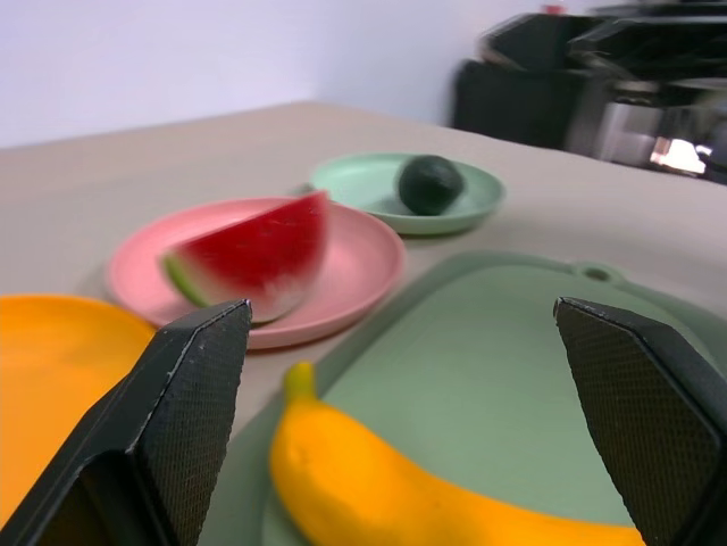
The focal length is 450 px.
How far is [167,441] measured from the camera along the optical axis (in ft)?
0.204

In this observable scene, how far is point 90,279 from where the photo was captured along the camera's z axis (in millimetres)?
309

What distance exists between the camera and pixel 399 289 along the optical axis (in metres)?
0.306

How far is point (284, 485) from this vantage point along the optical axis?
5.62 inches

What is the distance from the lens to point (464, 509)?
0.441 feet

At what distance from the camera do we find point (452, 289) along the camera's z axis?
30.5 cm

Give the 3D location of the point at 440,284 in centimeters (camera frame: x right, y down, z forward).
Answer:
(5.3, 0.6, 31.2)

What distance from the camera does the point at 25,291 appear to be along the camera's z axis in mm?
294

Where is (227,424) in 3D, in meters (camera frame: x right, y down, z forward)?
(-0.026, 0.029, 0.086)

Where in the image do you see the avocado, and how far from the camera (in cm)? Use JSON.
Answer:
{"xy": [429, 183], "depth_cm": 39.4}

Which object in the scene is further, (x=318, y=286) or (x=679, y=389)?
(x=318, y=286)

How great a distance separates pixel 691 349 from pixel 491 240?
12.74 inches

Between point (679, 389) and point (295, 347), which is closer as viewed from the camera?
point (679, 389)

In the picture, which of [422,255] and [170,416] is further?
[422,255]

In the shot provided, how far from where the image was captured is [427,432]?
0.200 m

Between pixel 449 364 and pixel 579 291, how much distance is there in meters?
0.126

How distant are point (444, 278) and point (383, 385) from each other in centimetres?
11.9

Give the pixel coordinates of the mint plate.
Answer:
(352,176)
